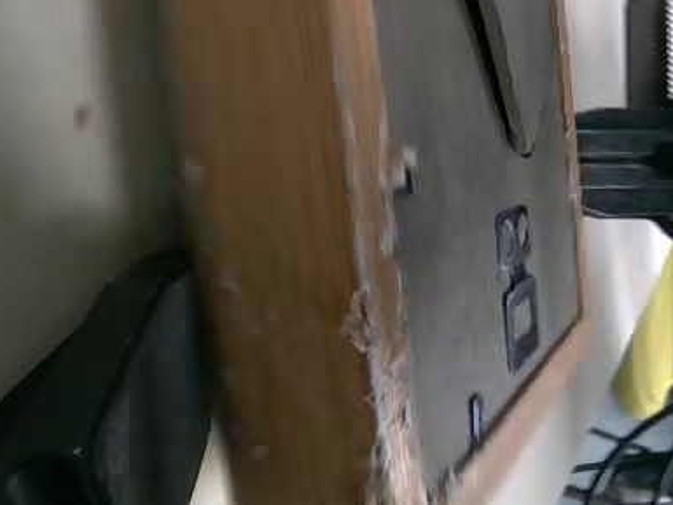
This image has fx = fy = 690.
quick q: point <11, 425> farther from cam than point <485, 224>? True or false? false
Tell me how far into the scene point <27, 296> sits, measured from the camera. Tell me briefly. Roughly 7.8 cm.
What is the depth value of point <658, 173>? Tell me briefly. 19.9 cm or so.
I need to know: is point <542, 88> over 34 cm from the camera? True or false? false
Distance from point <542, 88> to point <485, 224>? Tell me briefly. Around 4.5 cm, point to point.
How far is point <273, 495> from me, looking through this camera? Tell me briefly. Roughly 8.9 cm.
